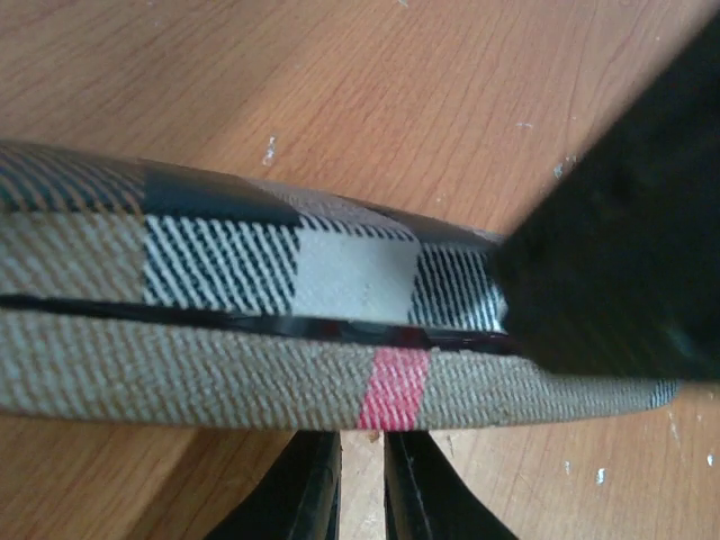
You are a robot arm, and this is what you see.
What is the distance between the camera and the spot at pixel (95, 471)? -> Looks like 88 millimetres.
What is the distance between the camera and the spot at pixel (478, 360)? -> Looks like 60 millimetres.
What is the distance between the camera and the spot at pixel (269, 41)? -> Looks like 134 millimetres.
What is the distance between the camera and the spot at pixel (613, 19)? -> Looks like 262 millimetres.
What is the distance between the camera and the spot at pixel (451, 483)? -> Looks like 61 millimetres.
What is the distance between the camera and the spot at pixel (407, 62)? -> Looks like 163 millimetres.
